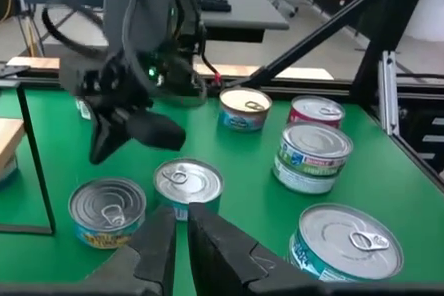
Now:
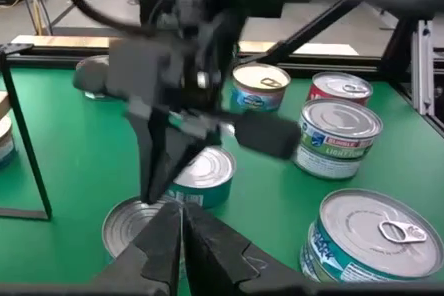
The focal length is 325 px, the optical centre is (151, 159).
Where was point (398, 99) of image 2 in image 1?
[368, 121]
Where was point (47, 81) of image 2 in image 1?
[41, 101]
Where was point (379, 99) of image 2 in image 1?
[351, 121]
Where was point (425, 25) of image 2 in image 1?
[388, 55]
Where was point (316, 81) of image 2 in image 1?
[295, 104]
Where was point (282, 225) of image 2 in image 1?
[266, 237]
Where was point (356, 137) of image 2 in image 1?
[330, 157]
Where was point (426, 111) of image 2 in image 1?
[392, 132]
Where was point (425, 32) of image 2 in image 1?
[389, 61]
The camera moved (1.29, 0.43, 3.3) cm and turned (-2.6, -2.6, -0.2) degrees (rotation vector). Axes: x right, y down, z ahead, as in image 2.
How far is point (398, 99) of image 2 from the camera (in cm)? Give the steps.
In image 1: (368, 121)
Lens distortion: small
With the camera's turn undone = (368, 121) rotated by (2.6, 2.6, 0.2) degrees = (392, 105)
Shift in x = 392 - 398 = -6 px, too small to triangulate
Estimated depth ≈ 52.7 cm
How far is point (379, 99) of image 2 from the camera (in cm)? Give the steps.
In image 1: (351, 121)
Lens distortion: small
With the camera's turn undone = (351, 121) rotated by (2.6, 2.6, 0.2) degrees = (373, 105)
Shift in x = 373 - 379 = -6 px, too small to triangulate
Estimated depth ≈ 52.8 cm
